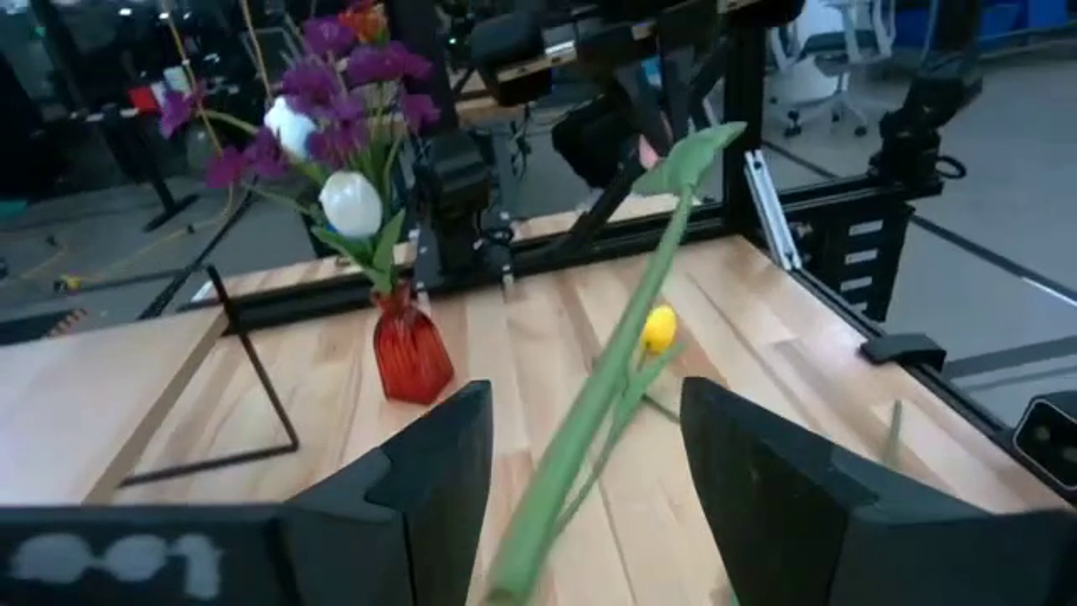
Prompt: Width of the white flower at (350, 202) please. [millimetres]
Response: Approximately 36 millimetres.

